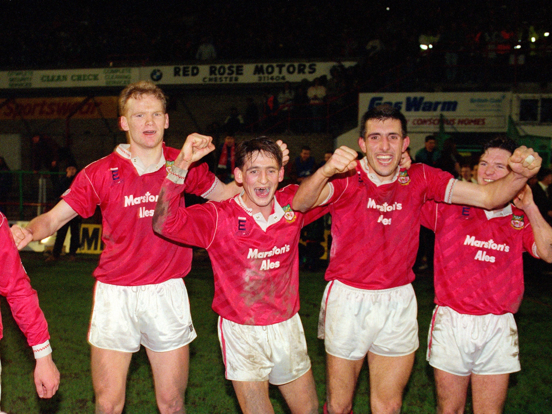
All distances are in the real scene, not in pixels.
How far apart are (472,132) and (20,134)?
16.5m

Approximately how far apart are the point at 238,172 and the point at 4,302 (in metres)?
6.06

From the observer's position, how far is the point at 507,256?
344cm

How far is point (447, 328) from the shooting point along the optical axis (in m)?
3.45

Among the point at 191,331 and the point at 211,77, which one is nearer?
the point at 191,331

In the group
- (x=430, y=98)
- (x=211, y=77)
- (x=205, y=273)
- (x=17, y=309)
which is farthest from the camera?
(x=211, y=77)

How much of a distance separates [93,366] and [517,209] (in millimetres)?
3061

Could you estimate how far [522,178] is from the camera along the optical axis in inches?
121

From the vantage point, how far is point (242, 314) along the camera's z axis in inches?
127

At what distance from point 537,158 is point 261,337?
1.95 meters

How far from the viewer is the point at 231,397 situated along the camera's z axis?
471cm

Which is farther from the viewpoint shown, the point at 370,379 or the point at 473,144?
the point at 473,144

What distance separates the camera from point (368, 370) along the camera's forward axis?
5.49m

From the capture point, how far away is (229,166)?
462 inches

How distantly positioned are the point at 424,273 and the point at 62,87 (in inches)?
639

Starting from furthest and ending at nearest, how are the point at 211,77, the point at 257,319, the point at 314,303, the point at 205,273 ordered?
1. the point at 211,77
2. the point at 205,273
3. the point at 314,303
4. the point at 257,319

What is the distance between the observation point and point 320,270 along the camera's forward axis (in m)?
9.77

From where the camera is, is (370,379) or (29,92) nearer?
(370,379)

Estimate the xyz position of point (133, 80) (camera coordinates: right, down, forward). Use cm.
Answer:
(-522, -465, 1897)

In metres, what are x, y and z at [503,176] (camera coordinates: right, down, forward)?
(1.52, -0.20, 3.44)

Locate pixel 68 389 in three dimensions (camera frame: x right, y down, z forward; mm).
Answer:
(-1927, 1697, 4793)

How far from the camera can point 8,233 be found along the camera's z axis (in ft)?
8.27

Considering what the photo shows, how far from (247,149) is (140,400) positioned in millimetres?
2709
